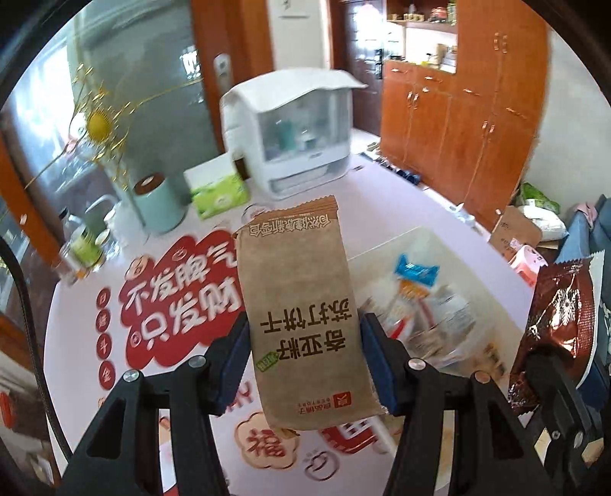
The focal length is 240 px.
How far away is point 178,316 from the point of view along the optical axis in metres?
0.370

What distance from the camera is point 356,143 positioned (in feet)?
7.974

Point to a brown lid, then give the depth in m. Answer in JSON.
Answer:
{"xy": [146, 186], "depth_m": 0.443}

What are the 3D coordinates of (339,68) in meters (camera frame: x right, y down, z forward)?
(0.463, -2.478, 2.284)

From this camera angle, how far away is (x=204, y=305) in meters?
0.385

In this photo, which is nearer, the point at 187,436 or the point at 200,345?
the point at 187,436

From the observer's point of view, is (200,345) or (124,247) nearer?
(200,345)

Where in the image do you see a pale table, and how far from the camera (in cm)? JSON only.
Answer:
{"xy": [382, 198], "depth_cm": 54.4}

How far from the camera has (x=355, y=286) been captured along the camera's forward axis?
14.44 inches

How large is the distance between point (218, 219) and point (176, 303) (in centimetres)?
23.1

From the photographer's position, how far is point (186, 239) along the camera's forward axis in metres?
0.502

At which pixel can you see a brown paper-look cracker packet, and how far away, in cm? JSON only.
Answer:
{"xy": [298, 305], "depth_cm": 11.0}

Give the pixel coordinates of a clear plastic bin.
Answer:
(424, 305)

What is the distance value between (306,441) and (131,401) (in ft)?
0.906

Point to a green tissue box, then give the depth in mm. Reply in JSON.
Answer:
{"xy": [218, 191], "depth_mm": 515}

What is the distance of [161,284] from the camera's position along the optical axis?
420 mm

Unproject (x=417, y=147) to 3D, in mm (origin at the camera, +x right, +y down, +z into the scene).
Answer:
(973, -954, 1692)

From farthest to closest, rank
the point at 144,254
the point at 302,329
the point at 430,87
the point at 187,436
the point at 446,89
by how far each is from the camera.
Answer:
the point at 430,87 → the point at 446,89 → the point at 144,254 → the point at 302,329 → the point at 187,436

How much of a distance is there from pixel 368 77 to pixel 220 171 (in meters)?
2.724

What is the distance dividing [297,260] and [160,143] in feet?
1.962

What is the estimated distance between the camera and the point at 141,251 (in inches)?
19.36

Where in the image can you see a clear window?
(290,126)

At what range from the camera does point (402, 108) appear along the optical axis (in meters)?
1.580
